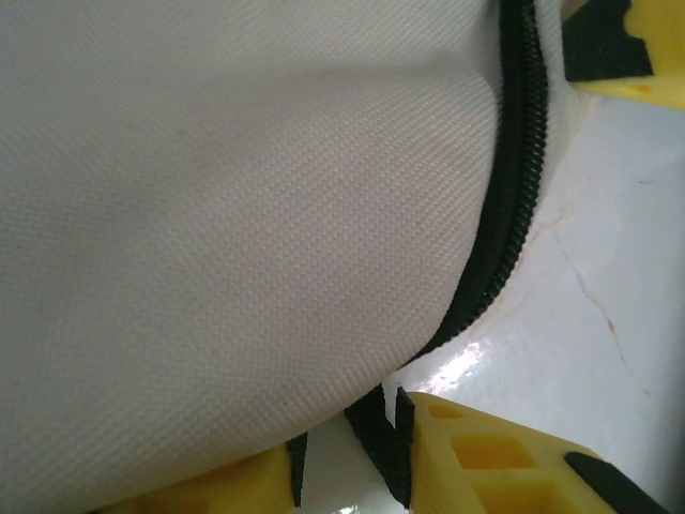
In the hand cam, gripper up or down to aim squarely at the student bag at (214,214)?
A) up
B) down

A) up

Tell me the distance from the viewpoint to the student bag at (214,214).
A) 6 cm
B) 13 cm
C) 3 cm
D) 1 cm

A) 6 cm

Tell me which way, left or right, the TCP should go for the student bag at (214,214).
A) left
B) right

A) left

